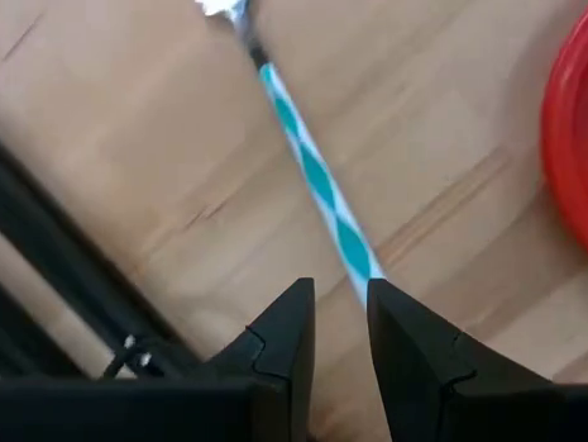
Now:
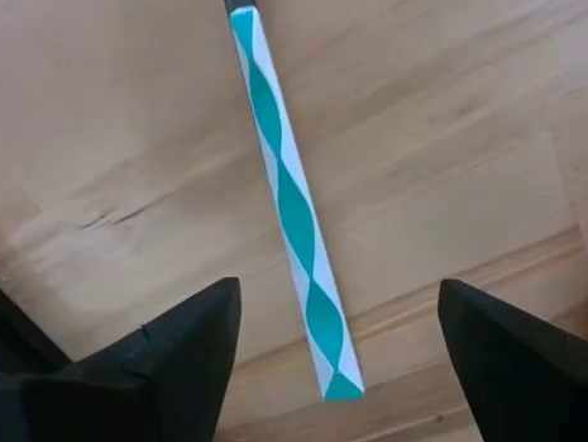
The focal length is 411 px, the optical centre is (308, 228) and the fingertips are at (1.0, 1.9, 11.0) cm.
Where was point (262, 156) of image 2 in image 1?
[290, 147]
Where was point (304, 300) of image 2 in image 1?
[337, 237]
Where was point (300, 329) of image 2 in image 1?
[341, 267]
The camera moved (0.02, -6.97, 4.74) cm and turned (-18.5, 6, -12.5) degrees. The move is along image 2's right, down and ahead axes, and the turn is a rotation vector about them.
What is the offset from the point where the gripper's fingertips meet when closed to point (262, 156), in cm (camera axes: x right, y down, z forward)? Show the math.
In image 1: (290, 147)
Lens distortion: small
With the camera's turn undone = (290, 147) rotated by (18.5, -6, 12.5) degrees = (278, -14)
Parallax in y = -14 - 156 = -170 px
Pixels from centre = -14 - 228 = -242 px
Depth = (focal length × move down - pixels from centre × move ahead) / parallax = (411 × (-6.97) - (-242) × 4.74) / (-170) = (-2864.67 - (-1147.08)) / (-170) = -1717.59 / (-170) = 10.1 cm
Right of the camera = (x - centre x) × depth / focal length = (262 - 308) × 10.1 / 411 = -1.1 cm
Down from the camera = (y - centre y) × depth / focal length = (156 - 228) × 10.1 / 411 = -1.8 cm
From the fingertips = (right, down, depth) - fingertips = (-1.1, -1.8, 10.1) - (1.0, 1.9, 11.0) = (-2.1, -3.7, -0.9) cm
Between the fingers? no
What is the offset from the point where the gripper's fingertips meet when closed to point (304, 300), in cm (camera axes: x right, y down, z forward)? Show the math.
In image 1: (337, 237)
Lens distortion: small
With the camera's turn undone = (337, 237) rotated by (18.5, -6, 12.5) degrees = (306, 103)
Parallax in y = 103 - 300 = -197 px
Pixels from centre = 103 - 228 = -125 px
Depth = (focal length × move down - pixels from centre × move ahead) / parallax = (411 × (-6.97) - (-125) × 4.74) / (-197) = (-2864.67 - (-592.5)) / (-197) = -2272.17 / (-197) = 11.5 cm
Right of the camera = (x - centre x) × depth / focal length = (304 - 308) × 11.5 / 411 = -0.1 cm
Down from the camera = (y - centre y) × depth / focal length = (300 - 228) × 11.5 / 411 = 2.0 cm
From the fingertips = (right, down, depth) - fingertips = (-0.1, 2.0, 11.5) - (1.0, 1.9, 11.0) = (-1.1, 0.1, 0.5) cm
Between the fingers? yes
